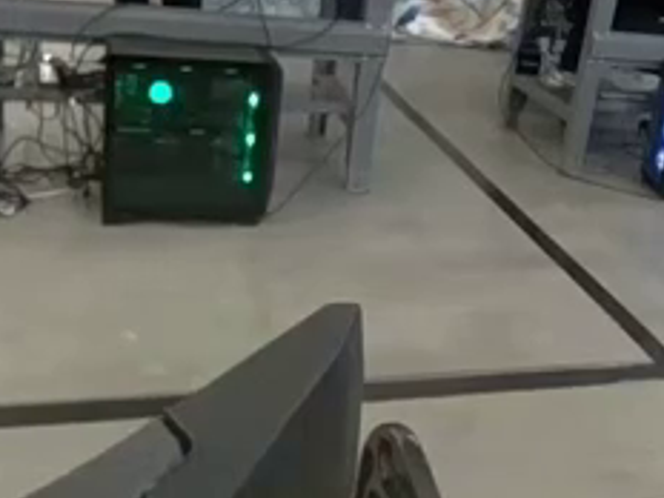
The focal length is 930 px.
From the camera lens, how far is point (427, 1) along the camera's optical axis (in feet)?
18.280

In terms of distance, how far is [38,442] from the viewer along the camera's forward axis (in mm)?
1755

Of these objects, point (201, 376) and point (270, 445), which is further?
point (201, 376)

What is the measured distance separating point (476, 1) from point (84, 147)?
3.307m

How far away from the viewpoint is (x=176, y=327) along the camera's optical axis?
7.091ft

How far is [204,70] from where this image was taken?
2536 millimetres

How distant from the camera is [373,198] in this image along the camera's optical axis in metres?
3.000

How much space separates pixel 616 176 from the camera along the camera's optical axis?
3460 millimetres

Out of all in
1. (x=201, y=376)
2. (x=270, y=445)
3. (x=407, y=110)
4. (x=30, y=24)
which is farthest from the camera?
(x=407, y=110)

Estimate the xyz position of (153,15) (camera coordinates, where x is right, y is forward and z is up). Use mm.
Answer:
(-471, 2525, 630)

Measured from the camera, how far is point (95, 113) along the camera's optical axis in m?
2.789

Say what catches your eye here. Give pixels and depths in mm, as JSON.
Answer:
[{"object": "grey concrete floor", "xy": [95, 307], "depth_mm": 2214}]

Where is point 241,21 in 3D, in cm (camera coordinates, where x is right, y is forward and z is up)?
(-24.5, 260.7, 64.0)

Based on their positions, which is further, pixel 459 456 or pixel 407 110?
pixel 407 110

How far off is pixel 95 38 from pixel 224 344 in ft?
3.076

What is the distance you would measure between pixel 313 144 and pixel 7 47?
1.138m

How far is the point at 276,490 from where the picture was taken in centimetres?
7.5

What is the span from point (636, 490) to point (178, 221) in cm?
149.4
